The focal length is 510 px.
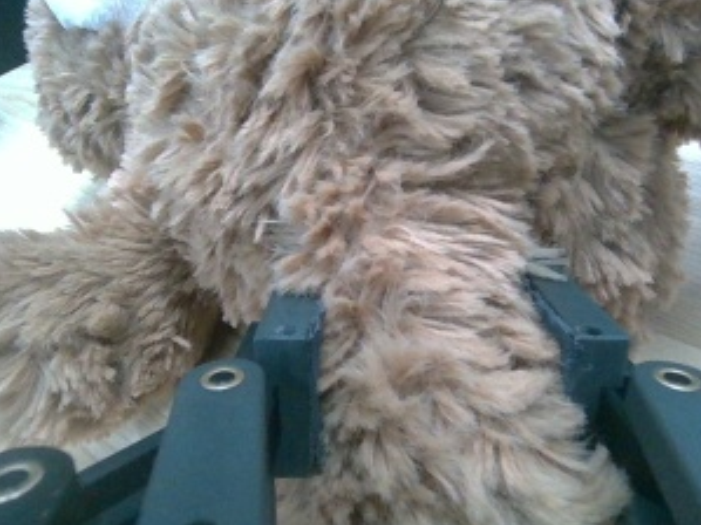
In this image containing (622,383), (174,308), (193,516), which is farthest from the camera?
(174,308)

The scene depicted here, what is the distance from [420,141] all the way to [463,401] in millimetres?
41

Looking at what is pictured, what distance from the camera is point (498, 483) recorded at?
0.067 metres

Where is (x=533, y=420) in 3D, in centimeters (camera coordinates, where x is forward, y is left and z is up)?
(7.1, -2.6, -2.2)

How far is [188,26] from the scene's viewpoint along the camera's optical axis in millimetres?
92

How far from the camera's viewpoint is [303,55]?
81 millimetres

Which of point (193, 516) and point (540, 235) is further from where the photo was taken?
point (540, 235)

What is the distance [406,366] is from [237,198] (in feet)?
0.136

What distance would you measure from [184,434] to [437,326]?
38mm

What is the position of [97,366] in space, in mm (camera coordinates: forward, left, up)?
(113, 55, -23)

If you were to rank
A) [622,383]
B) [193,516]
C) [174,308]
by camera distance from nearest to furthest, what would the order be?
[193,516]
[622,383]
[174,308]

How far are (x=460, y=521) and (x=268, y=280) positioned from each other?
4.9 cm

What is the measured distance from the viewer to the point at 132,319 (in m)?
0.120

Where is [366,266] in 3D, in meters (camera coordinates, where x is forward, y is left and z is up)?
(0.080, -0.003, -0.001)

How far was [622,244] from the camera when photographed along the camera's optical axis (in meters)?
0.095

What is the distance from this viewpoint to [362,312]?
79 millimetres

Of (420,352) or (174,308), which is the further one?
(174,308)

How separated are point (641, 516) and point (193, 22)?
0.339 ft

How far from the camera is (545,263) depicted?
8.8cm

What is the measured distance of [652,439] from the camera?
0.061 m

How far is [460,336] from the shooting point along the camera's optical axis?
0.076 m

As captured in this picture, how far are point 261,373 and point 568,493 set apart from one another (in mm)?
45

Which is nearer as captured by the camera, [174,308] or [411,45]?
[411,45]
